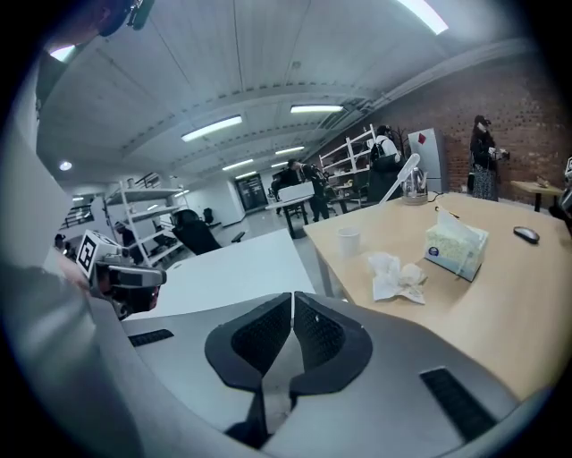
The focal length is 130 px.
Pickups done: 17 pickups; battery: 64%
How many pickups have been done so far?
17 pickups have been done so far.
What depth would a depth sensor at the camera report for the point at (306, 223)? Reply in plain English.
Relative to the camera, the point at (306, 223) sits at a depth of 2.81 m.
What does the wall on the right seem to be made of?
Reddish-brown brick
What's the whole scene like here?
A dark-tipped gripper faces a light wood table holding a tissue box, a crumpled tissue, a white cup and a computer mouse, with a white table beside it. Behind them is a big open room with white shelves, office chairs and people. Bright strip lights hang from the pale ceiling.
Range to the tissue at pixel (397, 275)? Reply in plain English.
The distance from the camera to the tissue at pixel (397, 275) is 0.22 m.
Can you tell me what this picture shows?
It shows a gripper's view of a large indoor workspace with tables, shelves and several people in the background.
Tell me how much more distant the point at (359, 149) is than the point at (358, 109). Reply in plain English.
Behind the point at (358, 109), at a greater camera distance, sits the point at (359, 149), by 0.78 m.
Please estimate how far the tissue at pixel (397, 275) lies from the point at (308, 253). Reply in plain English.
The direct distance between the tissue at pixel (397, 275) and the point at (308, 253) works out to 1.84 m.
